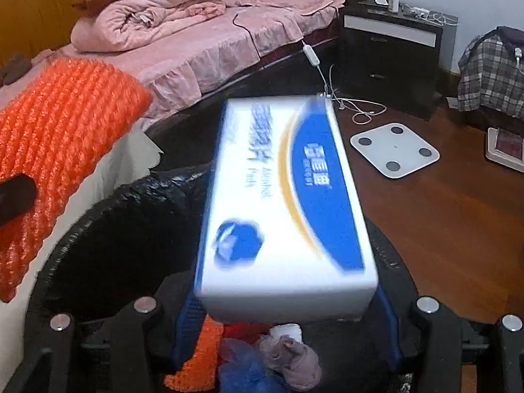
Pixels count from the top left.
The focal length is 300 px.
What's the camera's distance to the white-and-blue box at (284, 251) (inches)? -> 3.5 inches
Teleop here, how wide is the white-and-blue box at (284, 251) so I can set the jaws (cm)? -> 5.2 centimeters
